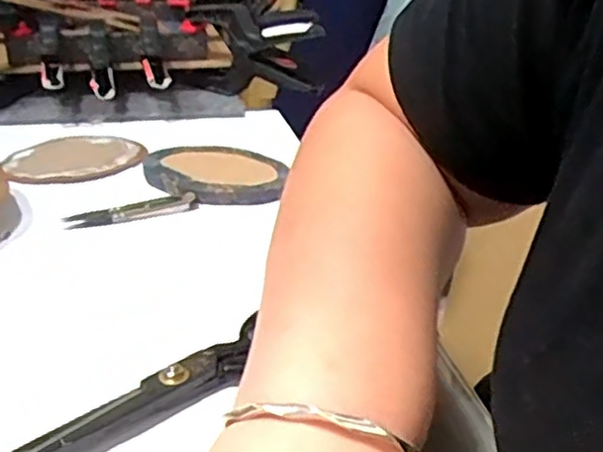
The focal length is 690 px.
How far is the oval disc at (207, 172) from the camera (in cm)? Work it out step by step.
Endpoints: (143, 173), (288, 173)
Physical size: about 12.7 cm
Size in the image = 288 - 143 = 145 px
Depth = focal length * physical size / size in the image = 690 * 12.7 / 145 = 60.4 cm
